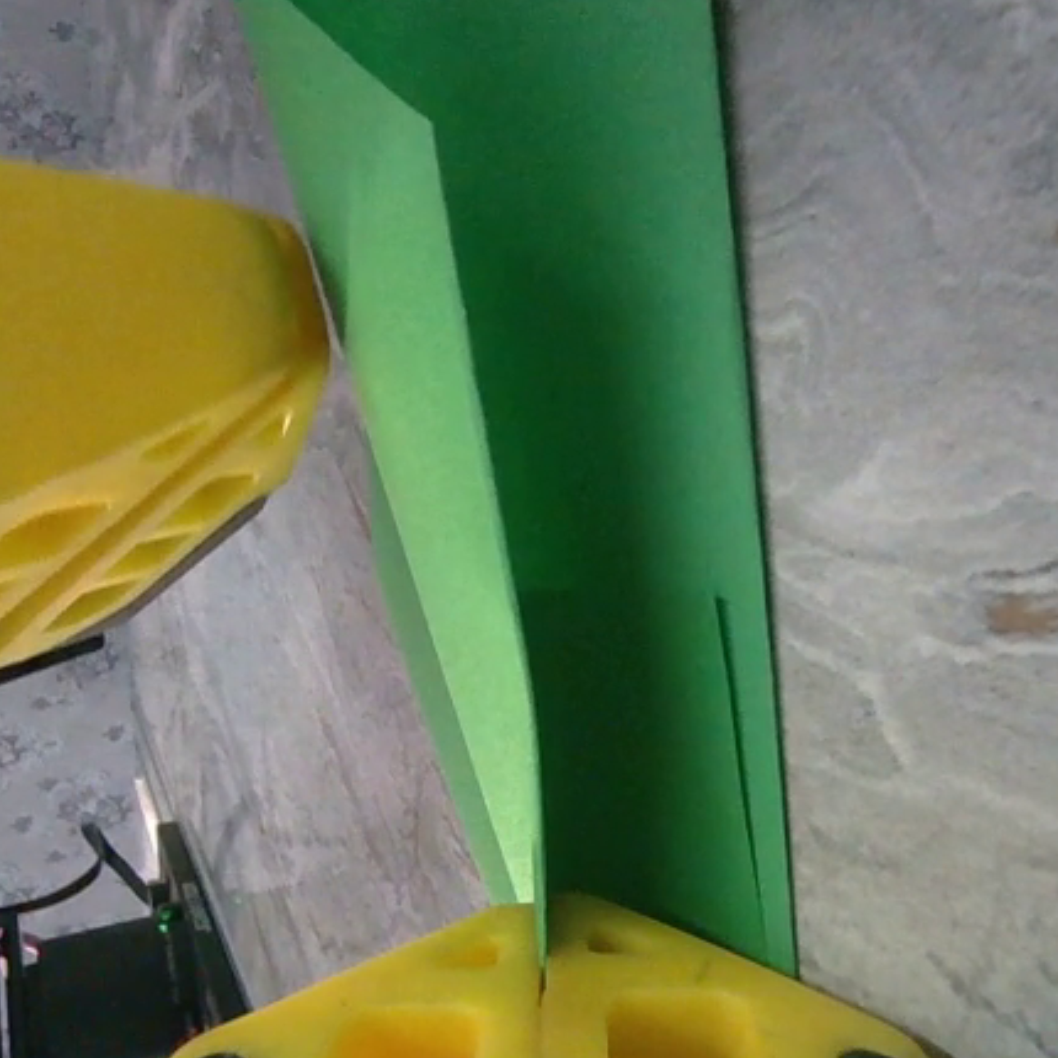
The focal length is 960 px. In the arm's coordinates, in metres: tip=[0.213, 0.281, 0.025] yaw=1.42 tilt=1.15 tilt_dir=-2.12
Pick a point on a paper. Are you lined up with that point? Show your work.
Paper: pixel (579, 412)
Going straight down, the gripper lands at: (649, 922)
Error right in the picture ~ 0.005 m, ignoring height (the point only appears left of the landing spot because of the viewpoint)
Error up in the picture ~ 0.051 m
Picture right, in the arm's axes = (cos(yaw), sin(yaw)) = (cos(1.42), sin(1.42)) = (0.150, 0.989)
Picture up, in the arm's axes = (-sin(yaw), cos(yaw)) = (-0.989, 0.150)
Move = error right * picture right + error up * picture up = 0.005 * (0.150, 0.989) + 0.051 * (-0.989, 0.150) = (-0.050, 0.013) m
Target = tip + move = (0.213, 0.281) + (-0.050, 0.013) = (0.163, 0.294) m
Distance to move = sqrt((-0.050)**2 + 0.013**2) = 0.052 m
Lined up (within 0.02 m)? 0.052 >= 0.02, so no
